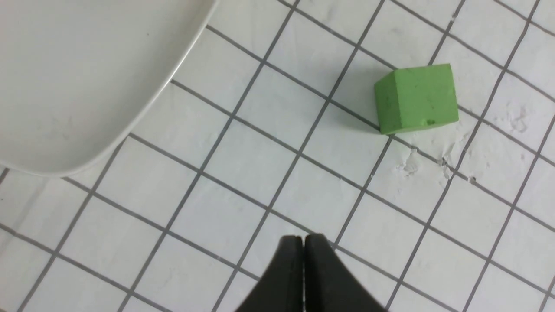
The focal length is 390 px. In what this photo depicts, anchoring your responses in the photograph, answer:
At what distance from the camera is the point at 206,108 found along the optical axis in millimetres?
251

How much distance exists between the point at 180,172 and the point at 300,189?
0.077m

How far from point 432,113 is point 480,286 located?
0.126m

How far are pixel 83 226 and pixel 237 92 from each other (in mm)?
125

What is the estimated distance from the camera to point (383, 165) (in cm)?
26.4

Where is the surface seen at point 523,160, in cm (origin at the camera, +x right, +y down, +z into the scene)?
(16.6, -0.2, 27.7)

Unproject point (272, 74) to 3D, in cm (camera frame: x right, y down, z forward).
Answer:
(-0.8, -5.8, 25.8)

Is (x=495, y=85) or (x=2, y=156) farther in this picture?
(x=495, y=85)

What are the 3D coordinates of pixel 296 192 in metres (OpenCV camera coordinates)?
(0.007, 0.019, 0.256)

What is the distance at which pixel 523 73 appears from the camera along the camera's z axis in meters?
0.281

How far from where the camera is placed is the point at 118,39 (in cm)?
24.2

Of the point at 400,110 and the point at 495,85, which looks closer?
the point at 400,110

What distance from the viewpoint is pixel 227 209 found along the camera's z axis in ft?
0.817

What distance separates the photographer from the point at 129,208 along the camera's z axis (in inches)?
9.50

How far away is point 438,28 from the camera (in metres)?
0.276

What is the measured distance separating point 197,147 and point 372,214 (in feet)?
0.401

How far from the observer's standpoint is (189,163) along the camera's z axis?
0.248 metres

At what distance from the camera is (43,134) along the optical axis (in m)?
0.231

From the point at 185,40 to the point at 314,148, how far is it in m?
0.104

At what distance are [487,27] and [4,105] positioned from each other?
12.53 inches

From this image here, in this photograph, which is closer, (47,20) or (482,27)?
(47,20)
